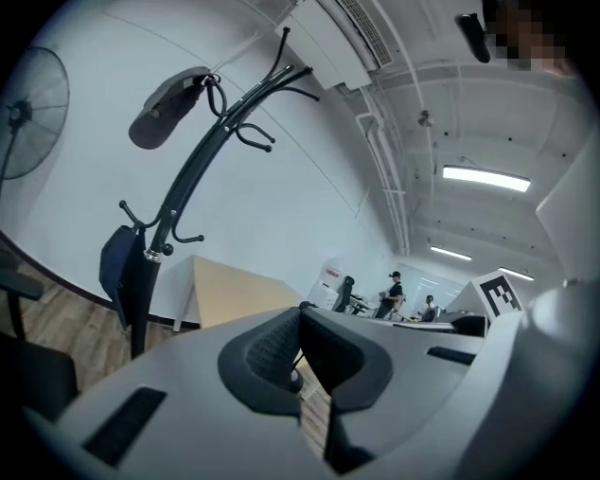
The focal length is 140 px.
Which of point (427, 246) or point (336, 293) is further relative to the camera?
point (427, 246)

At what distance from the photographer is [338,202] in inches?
82.38

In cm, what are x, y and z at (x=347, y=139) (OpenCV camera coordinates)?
(75.3, -158.3, 192.5)

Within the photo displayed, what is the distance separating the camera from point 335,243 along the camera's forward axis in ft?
7.443

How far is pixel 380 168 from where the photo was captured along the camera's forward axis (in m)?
1.950

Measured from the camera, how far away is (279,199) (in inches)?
56.57

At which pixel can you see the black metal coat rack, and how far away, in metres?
[191, 171], 0.288 metres

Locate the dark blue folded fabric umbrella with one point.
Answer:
(119, 266)

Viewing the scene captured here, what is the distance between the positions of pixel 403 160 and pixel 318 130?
1.722 m

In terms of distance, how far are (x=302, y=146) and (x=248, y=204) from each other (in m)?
0.913

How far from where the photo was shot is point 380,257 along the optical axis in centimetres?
401.8

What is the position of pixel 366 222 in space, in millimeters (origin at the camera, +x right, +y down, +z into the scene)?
(1406, -378, 2852)

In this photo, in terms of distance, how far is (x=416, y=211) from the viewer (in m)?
3.765

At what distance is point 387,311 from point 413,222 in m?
3.044

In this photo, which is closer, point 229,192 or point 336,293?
point 229,192

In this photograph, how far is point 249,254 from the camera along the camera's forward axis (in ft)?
4.427

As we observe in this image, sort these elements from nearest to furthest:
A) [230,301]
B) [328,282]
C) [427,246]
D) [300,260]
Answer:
[230,301] → [300,260] → [328,282] → [427,246]

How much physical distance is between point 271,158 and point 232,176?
1.400ft

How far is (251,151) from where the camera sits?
112.5cm
